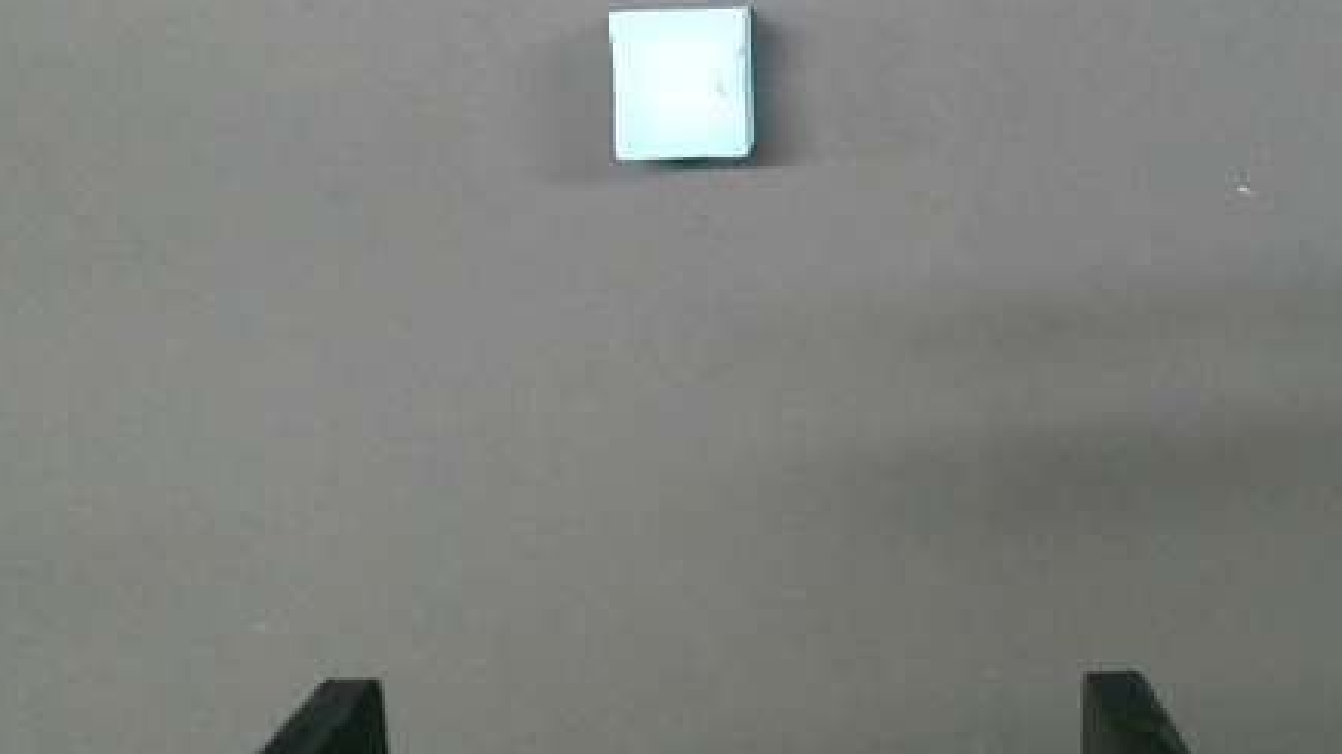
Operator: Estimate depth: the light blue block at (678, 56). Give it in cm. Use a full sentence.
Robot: Seen from the camera, the light blue block at (678, 56) lies at a depth of 51.7 cm.
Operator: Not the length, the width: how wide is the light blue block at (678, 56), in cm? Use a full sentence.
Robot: The width of the light blue block at (678, 56) is 6.0 cm.
